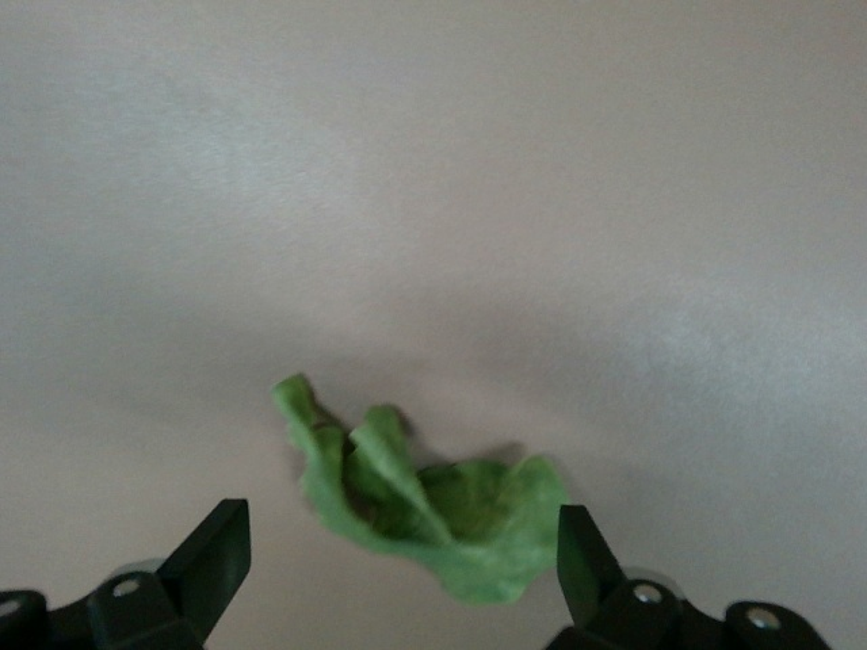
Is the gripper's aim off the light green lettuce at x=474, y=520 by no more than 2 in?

Yes.

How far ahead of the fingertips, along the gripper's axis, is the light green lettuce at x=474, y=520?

1.2 in.

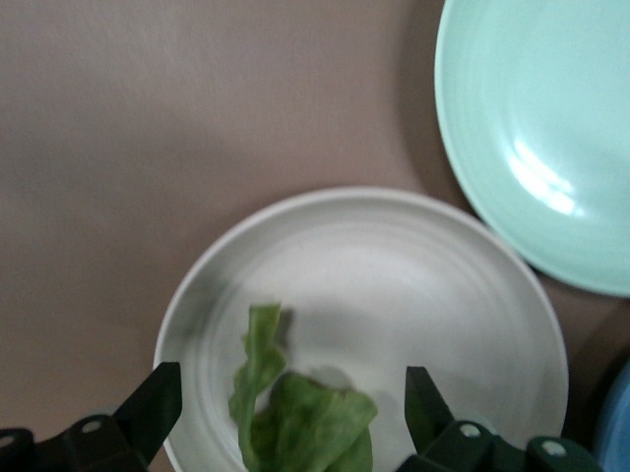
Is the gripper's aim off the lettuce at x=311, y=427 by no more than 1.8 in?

Yes.

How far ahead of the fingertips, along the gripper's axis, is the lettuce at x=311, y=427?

0.6 in.

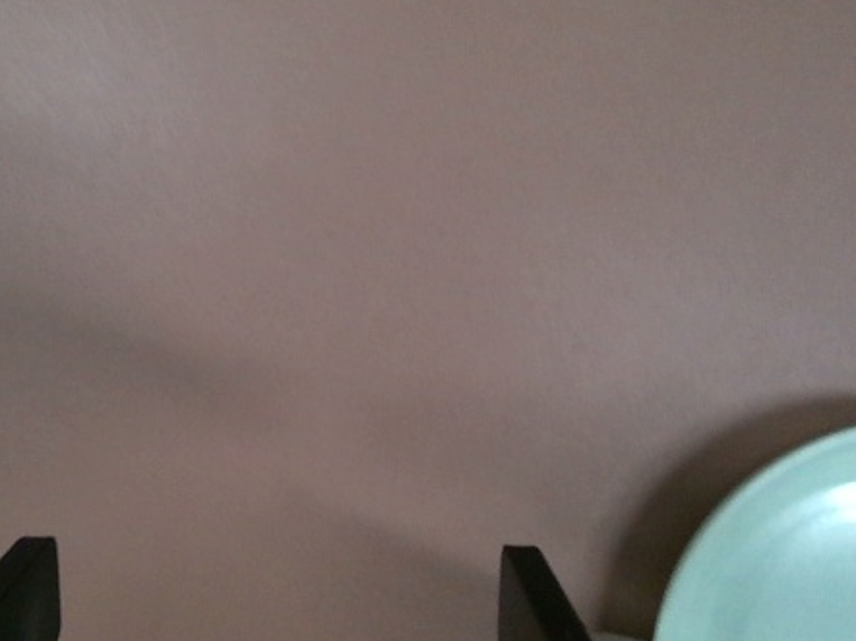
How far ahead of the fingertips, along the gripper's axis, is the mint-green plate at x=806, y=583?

4.8 in.

